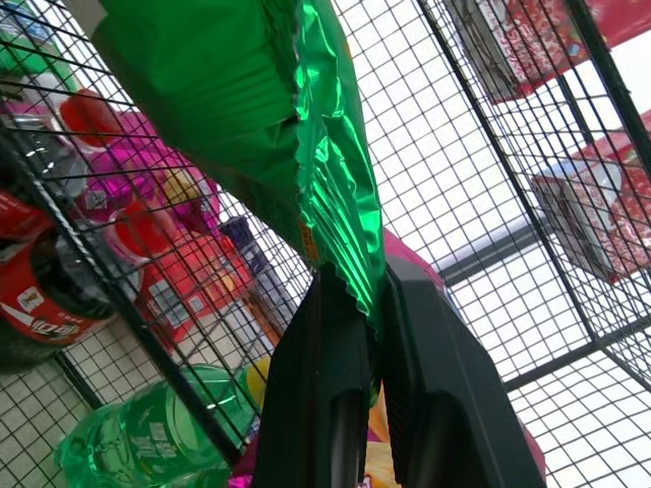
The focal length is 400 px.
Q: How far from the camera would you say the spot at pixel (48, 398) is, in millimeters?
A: 274 millimeters
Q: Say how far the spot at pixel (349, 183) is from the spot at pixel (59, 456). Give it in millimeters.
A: 288 millimeters
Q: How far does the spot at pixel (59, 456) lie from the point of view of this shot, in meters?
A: 0.251 meters
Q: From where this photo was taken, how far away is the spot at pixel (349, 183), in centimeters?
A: 7.2 centimeters
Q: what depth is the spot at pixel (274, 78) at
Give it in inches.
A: 2.4 inches
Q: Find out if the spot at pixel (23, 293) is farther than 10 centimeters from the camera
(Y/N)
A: Y
